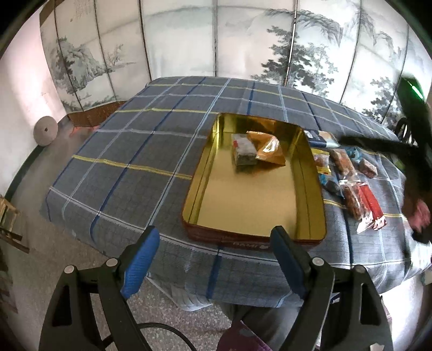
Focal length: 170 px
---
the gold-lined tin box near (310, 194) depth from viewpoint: 23 cm
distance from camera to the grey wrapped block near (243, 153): 27 cm
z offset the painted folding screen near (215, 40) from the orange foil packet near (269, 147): 52 cm
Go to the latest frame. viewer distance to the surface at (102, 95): 120 cm
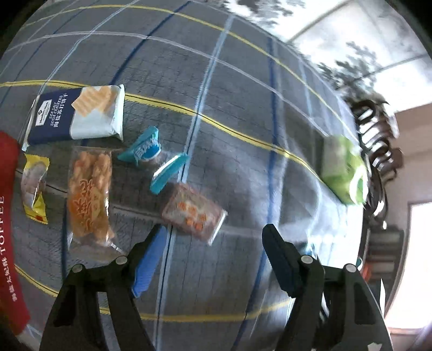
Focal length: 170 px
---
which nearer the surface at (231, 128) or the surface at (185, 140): the surface at (185, 140)
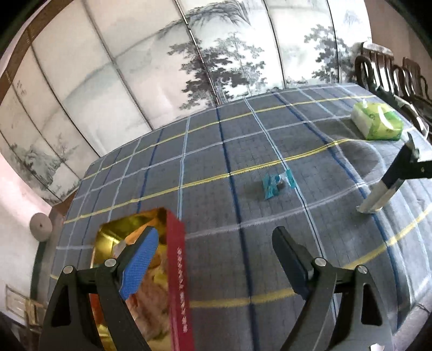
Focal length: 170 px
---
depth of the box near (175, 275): 19 cm
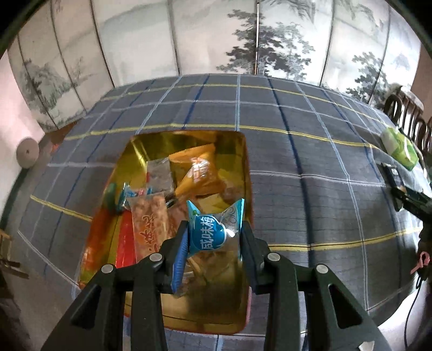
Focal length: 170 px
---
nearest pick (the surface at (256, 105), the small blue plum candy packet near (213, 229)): the small blue plum candy packet near (213, 229)
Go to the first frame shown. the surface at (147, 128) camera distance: 37 cm
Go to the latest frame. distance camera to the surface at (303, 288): 6 cm
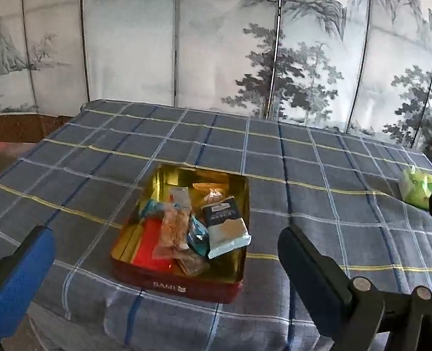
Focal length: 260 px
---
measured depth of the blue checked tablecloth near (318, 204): 53 cm
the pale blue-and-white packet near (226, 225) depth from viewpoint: 38 cm
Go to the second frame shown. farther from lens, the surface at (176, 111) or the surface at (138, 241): the surface at (176, 111)
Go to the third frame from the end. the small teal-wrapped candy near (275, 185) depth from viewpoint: 24 cm
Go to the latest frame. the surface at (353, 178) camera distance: 62 cm
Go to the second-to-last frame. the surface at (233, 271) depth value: 17 cm
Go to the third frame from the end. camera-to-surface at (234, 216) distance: 25 cm
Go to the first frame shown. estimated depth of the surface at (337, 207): 23 cm
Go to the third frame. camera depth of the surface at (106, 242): 27 cm
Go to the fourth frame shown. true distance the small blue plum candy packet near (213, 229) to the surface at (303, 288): 6 cm
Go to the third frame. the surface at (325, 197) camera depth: 22 cm
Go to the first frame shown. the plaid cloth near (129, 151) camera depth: 32 cm
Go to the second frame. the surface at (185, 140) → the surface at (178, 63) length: 11 cm
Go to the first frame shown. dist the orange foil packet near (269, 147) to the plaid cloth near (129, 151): 29 cm
